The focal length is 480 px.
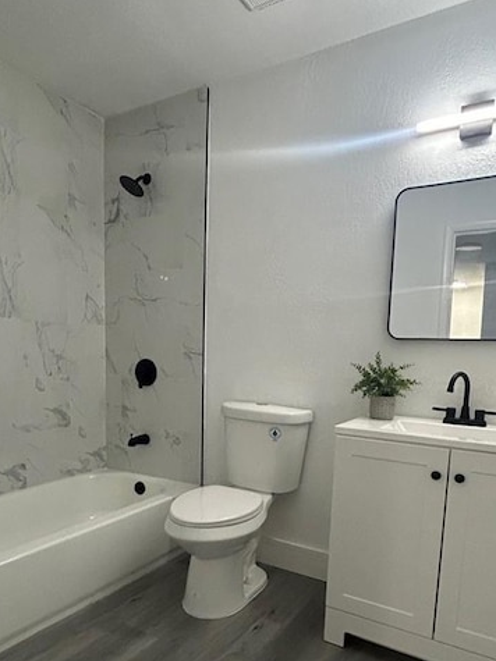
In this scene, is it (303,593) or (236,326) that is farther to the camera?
(236,326)

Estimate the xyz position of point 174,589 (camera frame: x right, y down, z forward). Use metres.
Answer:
(-0.35, 1.23, 2.08)

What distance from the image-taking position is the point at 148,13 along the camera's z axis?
219 cm

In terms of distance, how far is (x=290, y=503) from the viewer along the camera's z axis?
2361 mm

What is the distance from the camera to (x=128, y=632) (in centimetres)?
171

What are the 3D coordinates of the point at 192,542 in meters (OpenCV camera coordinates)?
(-0.22, 0.85, 1.80)

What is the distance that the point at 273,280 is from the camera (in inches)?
98.7

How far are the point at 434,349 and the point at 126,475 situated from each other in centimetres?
190

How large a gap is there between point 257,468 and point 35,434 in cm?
129

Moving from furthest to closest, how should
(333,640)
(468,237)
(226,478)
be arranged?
(226,478) → (468,237) → (333,640)

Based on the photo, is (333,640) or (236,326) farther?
(236,326)

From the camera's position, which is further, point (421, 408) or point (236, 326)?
point (236, 326)

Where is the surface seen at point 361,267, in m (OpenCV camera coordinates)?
(0.50, -0.25, 2.31)

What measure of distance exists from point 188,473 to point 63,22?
2218mm

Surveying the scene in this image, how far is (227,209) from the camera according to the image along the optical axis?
2664mm

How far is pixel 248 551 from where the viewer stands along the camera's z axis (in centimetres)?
205

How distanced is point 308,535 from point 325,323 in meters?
1.05

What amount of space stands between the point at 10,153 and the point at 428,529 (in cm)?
261

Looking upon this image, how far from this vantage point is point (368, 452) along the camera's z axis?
1752 millimetres

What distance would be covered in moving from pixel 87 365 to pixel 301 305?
1.40 m

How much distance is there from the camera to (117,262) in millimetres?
3036

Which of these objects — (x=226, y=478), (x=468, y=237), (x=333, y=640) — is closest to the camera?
(x=333, y=640)

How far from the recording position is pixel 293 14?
2212 millimetres
